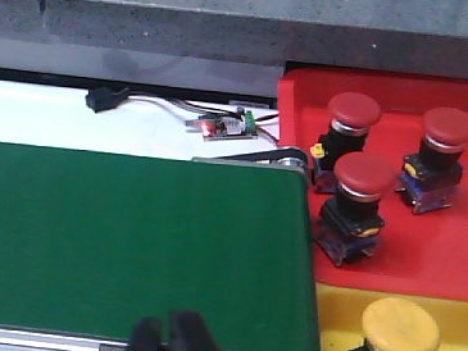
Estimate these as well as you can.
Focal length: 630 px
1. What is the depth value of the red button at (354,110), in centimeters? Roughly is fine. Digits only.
45
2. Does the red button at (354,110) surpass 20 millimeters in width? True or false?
True
